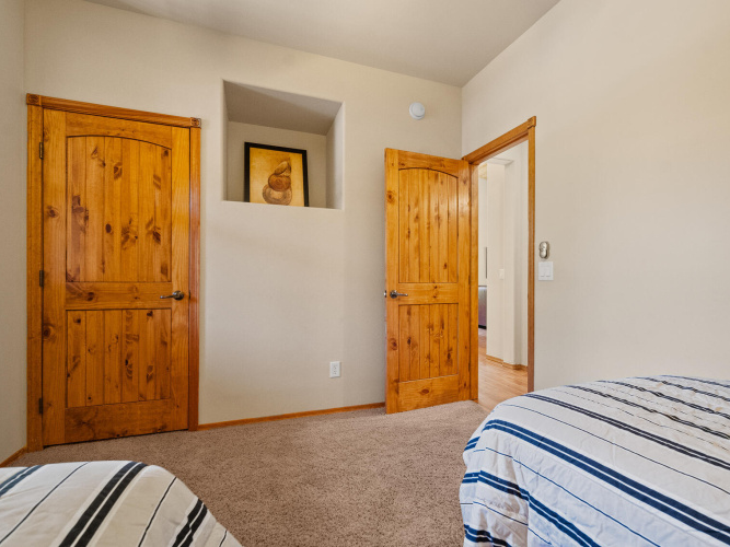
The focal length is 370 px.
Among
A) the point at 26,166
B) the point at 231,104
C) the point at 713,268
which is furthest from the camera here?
the point at 231,104

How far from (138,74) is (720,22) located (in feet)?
10.6

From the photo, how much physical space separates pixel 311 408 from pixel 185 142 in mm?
2148

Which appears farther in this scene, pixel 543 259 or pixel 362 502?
pixel 543 259

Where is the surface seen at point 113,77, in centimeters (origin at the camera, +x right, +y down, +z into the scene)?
(-162, -129, 258)

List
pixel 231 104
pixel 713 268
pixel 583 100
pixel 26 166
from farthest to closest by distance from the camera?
pixel 231 104 > pixel 26 166 > pixel 583 100 > pixel 713 268

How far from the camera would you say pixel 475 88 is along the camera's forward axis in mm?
3094

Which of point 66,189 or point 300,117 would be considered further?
point 300,117

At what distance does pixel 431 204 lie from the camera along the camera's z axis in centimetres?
305

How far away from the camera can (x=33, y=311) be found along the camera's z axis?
2.43 m

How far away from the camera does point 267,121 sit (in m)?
3.39

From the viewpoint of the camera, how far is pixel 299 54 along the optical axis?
2914 mm

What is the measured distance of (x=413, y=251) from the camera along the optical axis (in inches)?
117

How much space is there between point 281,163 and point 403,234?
1.35 meters

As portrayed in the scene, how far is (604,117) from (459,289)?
166cm

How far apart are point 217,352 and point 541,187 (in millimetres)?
2510

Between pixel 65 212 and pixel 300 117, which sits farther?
pixel 300 117

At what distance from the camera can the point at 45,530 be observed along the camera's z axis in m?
0.59

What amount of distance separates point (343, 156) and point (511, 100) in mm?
1360

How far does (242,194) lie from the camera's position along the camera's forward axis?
3333 mm

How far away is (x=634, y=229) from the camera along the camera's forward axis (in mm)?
1724

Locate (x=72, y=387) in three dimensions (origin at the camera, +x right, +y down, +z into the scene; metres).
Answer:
(-1.82, 0.72, 2.51)

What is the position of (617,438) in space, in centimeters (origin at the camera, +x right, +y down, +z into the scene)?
(59, 38, 80)
